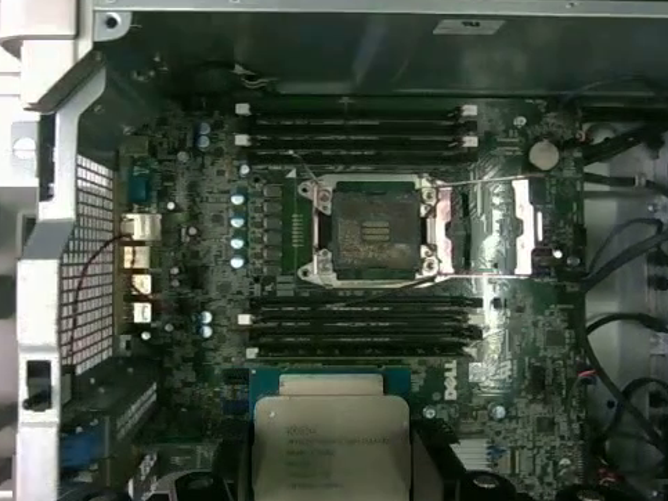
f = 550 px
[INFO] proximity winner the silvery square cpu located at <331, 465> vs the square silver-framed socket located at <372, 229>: The silvery square cpu.
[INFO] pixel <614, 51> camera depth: 11.3 in.
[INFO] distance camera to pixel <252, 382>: 5.7 in.
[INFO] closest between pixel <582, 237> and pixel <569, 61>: Pixel <569, 61>.
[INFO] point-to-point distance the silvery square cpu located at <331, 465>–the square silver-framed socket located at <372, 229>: 9.3 in.
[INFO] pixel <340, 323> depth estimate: 14.5 in.
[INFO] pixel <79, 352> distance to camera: 10.6 in.
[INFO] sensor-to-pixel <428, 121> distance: 14.7 in.
